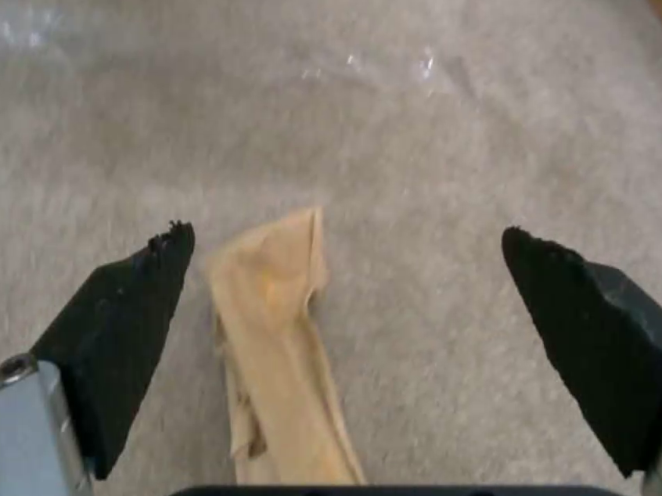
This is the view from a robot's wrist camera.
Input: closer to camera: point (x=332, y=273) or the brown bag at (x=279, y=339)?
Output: brown bag at (x=279, y=339)
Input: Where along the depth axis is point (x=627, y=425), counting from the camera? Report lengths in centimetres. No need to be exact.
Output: 8
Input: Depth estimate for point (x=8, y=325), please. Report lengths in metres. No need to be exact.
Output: 0.21
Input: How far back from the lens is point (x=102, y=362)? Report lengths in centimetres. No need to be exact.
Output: 7
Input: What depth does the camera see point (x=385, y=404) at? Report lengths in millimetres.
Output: 265
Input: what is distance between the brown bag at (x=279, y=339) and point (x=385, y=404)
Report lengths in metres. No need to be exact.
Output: 0.10
